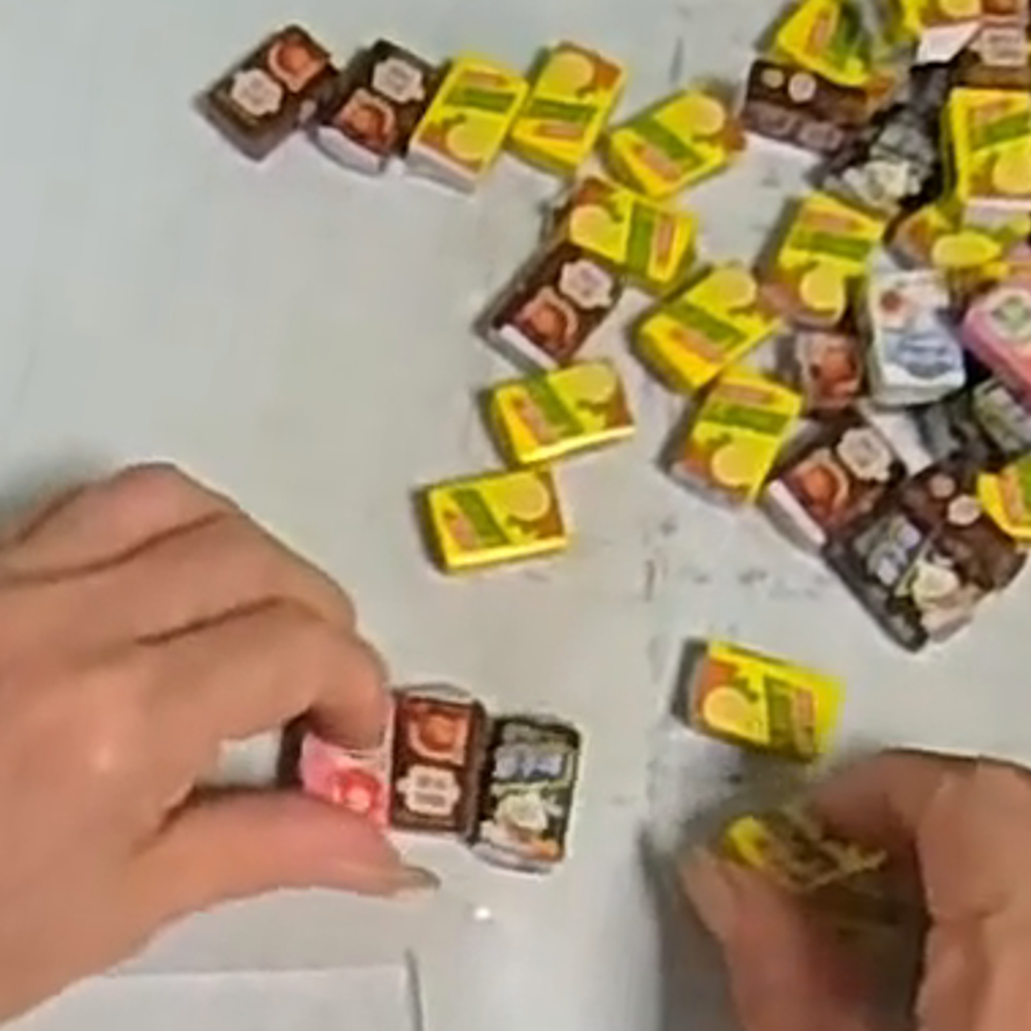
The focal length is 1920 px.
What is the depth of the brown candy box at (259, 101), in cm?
39.8
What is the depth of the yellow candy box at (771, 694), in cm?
36.1
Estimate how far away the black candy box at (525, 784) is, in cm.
35.7
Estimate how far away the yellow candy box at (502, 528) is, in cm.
37.2
